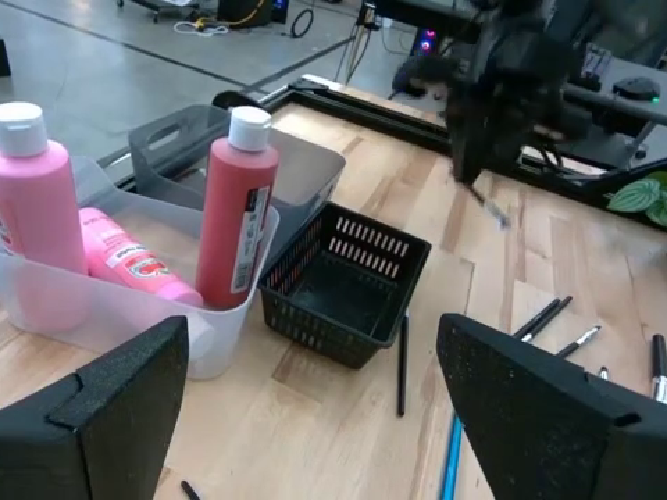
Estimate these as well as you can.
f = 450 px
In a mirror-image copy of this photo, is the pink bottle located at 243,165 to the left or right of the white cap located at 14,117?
left
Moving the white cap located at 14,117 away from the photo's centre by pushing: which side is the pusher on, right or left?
right
